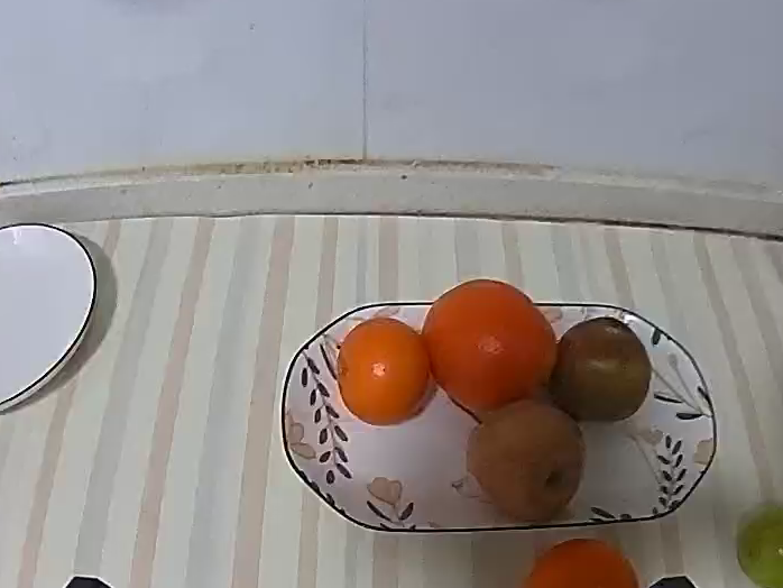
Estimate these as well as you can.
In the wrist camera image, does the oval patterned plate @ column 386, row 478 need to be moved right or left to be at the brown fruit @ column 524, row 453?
right

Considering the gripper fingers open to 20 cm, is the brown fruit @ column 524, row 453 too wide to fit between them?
Nope

